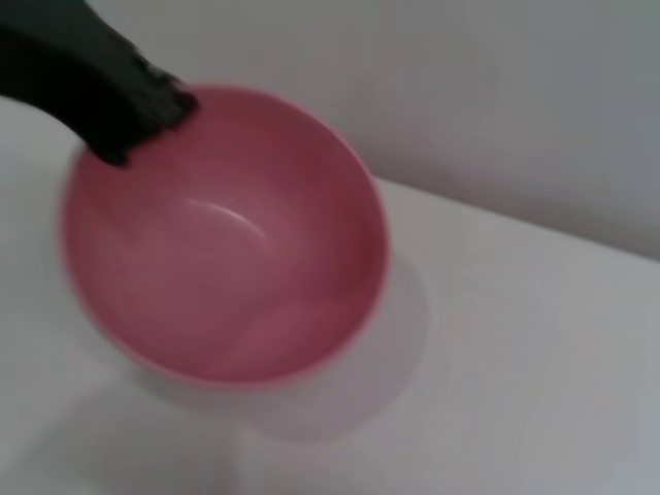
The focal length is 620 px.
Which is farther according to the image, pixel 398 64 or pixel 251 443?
pixel 398 64

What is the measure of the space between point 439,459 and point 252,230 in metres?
0.178

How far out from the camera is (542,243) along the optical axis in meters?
0.456

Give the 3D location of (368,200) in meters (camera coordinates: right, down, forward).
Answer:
(0.018, -0.028, 0.357)

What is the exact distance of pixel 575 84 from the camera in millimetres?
393

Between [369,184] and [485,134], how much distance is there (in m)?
0.138

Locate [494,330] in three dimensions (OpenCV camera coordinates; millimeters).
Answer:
(100, 52, 399)

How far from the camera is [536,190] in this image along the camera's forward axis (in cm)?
46.2

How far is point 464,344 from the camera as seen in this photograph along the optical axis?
1.284 ft

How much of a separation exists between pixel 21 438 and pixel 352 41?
33.1cm

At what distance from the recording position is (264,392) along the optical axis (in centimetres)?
36.7

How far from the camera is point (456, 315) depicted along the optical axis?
1.338 ft

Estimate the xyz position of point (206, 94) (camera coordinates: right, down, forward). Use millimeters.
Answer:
(-72, -86, 347)

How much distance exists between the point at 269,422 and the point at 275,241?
0.371 feet

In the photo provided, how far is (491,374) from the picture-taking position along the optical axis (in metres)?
0.376

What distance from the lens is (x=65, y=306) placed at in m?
0.413

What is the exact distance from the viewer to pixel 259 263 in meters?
0.395

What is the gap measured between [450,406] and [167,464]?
159mm

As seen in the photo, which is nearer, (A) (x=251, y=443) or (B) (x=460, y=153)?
(A) (x=251, y=443)

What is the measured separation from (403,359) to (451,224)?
130mm
